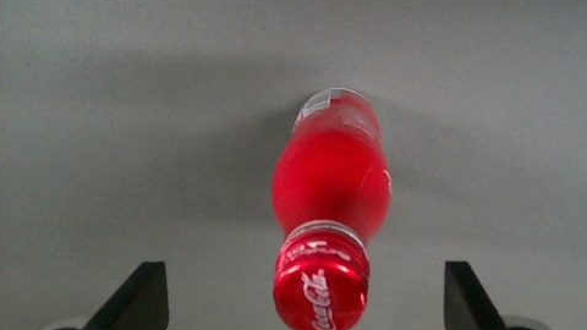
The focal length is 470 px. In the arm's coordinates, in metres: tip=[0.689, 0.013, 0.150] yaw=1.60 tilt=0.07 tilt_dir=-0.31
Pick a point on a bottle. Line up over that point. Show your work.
Bottle: pixel (330, 181)
Spot straight below the gripper: (300, 271)
Error right in the picture: about 0.010 m
Error up in the picture: about 0.027 m
Picture right, in the arm's axes = (cos(yaw), sin(yaw)) = (cos(1.60), sin(1.60)) = (-0.029, 1.000)
Picture up, in the arm's axes = (-sin(yaw), cos(yaw)) = (-1.000, -0.029)
Move = error right * picture right + error up * picture up = 0.010 * (-0.029, 1.000) + 0.027 * (-1.000, -0.029) = (-0.027, 0.009) m
New position = tip + move = (0.689, 0.013) + (-0.027, 0.009) = (0.662, 0.022) m
Distance to move = sqrt((-0.027)^2 + 0.009^2) = 0.028 m
Lined up to begin with (within 0.02 m)? 0.028 >= 0.02, so no
